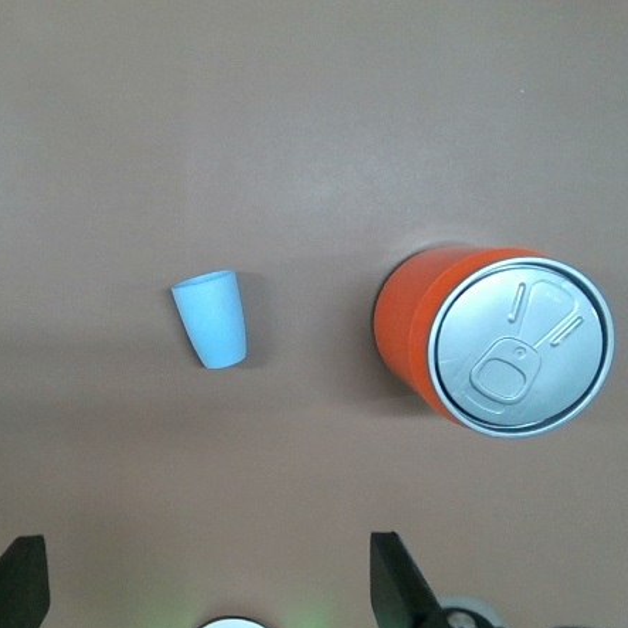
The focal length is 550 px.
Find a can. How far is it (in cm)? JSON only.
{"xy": [499, 333], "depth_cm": 48.5}
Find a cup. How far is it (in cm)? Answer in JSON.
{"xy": [209, 304], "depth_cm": 62.5}
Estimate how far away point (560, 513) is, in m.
0.728
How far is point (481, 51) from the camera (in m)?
0.629
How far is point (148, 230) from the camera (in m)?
0.682
